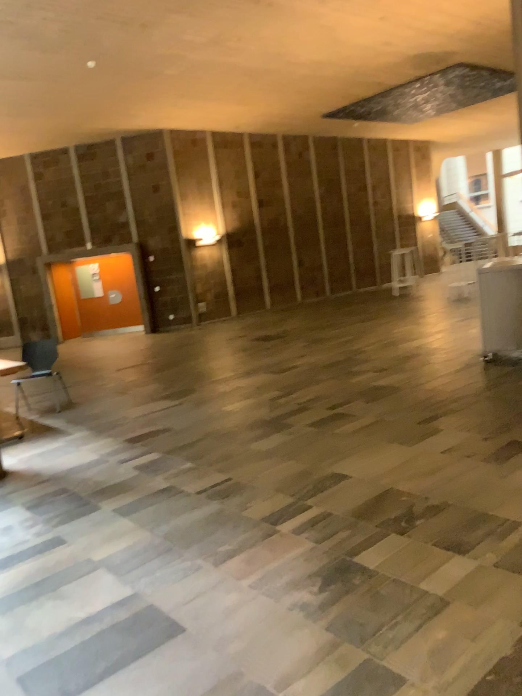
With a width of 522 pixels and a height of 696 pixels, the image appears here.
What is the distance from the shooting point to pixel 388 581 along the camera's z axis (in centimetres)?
246

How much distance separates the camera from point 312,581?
99.7 inches

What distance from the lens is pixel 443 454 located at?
12.5 feet

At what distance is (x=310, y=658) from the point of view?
6.77ft

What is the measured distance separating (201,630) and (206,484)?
5.07ft

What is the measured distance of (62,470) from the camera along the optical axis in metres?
4.38

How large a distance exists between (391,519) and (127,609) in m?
1.38

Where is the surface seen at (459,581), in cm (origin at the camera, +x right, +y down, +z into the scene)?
(82, 98, 239)

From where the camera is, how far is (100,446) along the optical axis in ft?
16.0

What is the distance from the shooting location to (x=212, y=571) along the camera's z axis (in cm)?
274

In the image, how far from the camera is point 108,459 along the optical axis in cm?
452

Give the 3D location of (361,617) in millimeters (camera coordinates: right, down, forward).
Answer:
(389, 1060, 2254)

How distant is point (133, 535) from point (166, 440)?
65.5 inches

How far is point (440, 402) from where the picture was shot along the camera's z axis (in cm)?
489

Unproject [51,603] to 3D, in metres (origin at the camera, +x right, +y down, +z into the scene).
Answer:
(-0.97, 1.19, 2.65)

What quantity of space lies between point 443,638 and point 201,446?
280 centimetres

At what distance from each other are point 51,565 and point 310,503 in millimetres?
1434
